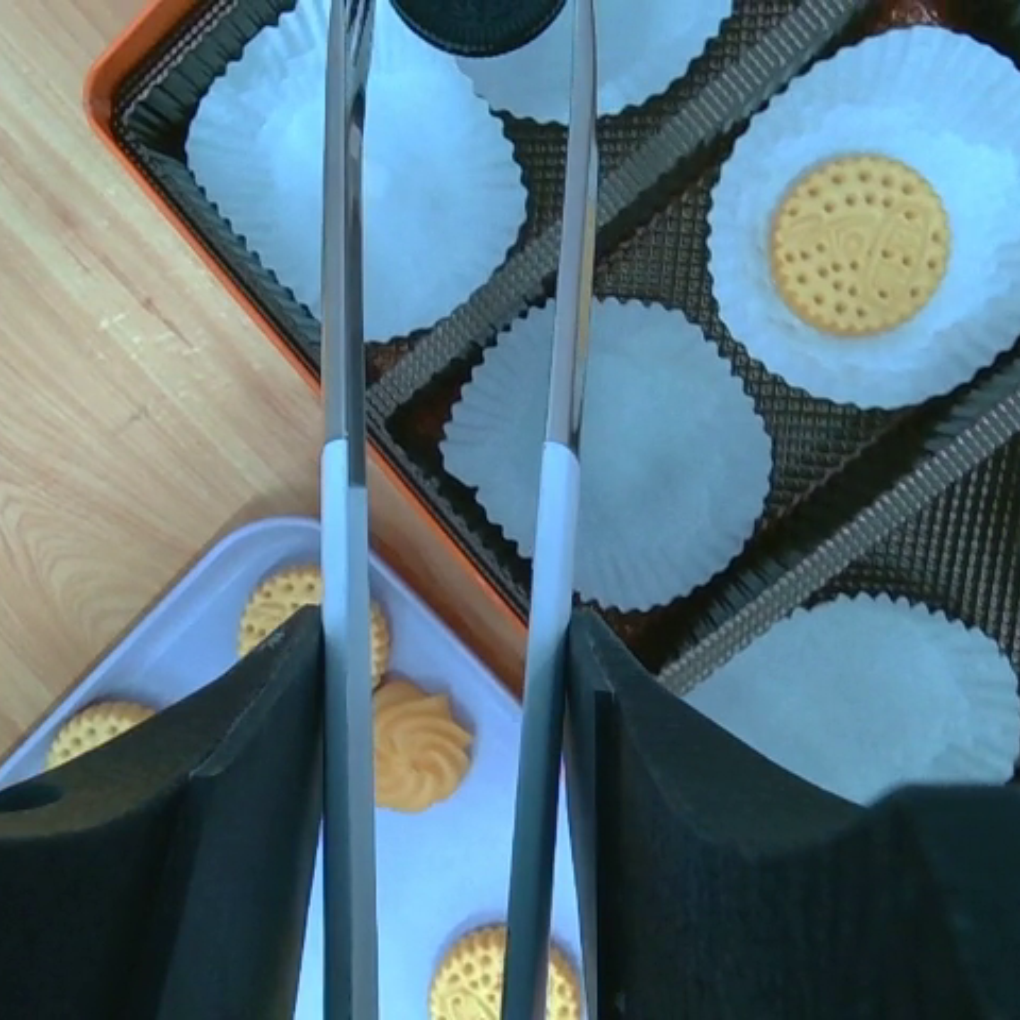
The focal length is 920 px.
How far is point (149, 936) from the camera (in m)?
0.061
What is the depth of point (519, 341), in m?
0.248
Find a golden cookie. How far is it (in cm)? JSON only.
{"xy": [861, 232], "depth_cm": 24.6}
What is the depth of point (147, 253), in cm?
28.5
